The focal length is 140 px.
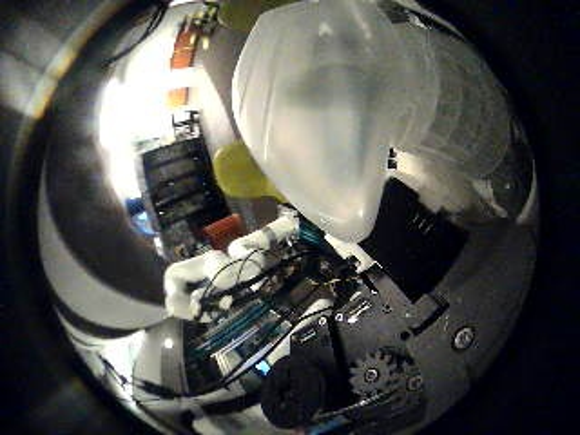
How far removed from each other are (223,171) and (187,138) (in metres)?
3.037

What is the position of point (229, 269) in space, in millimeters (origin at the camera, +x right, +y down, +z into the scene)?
(-188, 169, 390)

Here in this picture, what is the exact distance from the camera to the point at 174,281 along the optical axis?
343 mm

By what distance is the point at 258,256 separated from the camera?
1.540 feet

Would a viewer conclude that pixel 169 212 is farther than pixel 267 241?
Yes

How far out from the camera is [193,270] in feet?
1.244

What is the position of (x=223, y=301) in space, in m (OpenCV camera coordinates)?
(-0.171, 0.225, 0.298)

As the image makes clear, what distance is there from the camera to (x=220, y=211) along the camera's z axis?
341.9cm

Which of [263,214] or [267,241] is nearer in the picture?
[267,241]

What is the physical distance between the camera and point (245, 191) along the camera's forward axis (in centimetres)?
100.6

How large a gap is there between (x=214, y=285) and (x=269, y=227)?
332 millimetres

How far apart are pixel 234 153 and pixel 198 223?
3119mm

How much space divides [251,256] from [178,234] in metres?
3.589

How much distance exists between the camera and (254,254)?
46.9 cm

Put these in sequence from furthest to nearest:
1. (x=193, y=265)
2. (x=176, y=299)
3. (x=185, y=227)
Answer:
(x=185, y=227) > (x=193, y=265) > (x=176, y=299)

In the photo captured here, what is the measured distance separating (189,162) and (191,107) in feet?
4.600

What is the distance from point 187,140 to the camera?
2548 mm

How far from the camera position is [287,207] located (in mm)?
664

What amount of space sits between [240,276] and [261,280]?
7.8 centimetres

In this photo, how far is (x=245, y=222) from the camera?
112.60 inches

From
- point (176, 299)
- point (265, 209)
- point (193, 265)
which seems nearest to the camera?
point (176, 299)

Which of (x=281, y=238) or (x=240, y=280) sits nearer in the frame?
(x=240, y=280)

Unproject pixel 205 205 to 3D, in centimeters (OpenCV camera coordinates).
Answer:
(-214.9, -23.5, 318.4)
